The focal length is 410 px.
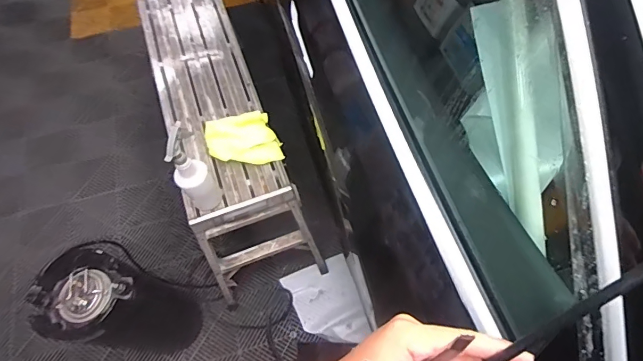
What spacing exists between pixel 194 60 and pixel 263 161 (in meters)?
0.500

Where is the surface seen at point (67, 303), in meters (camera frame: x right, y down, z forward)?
(-0.633, 0.306, 1.085)

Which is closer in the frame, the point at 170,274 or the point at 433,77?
the point at 433,77

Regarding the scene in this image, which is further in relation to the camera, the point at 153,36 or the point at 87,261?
the point at 153,36

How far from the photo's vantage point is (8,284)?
5.971 ft

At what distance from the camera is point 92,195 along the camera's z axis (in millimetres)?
1917

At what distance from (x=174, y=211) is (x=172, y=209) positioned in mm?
14

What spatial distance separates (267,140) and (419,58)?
1.708 feet

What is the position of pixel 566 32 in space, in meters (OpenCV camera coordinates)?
(0.225, -0.136, 0.361)

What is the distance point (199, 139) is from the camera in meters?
1.336

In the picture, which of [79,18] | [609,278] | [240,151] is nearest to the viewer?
[609,278]

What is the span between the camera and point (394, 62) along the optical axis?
1155 mm

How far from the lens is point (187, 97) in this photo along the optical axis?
4.698 feet

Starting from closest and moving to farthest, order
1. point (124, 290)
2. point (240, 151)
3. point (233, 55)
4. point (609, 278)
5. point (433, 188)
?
point (609, 278)
point (433, 188)
point (124, 290)
point (240, 151)
point (233, 55)

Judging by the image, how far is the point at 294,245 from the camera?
1465 mm

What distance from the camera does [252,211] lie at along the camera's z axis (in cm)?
128.2

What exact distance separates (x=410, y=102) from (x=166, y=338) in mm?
1242

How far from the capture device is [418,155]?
64.4 centimetres

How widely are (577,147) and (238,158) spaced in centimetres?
104.9

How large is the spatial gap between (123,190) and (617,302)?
1976 millimetres

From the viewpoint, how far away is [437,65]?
44.30 inches

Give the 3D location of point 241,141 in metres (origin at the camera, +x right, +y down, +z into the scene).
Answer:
(-0.248, -0.122, 1.297)

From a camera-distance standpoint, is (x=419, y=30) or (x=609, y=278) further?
(x=419, y=30)
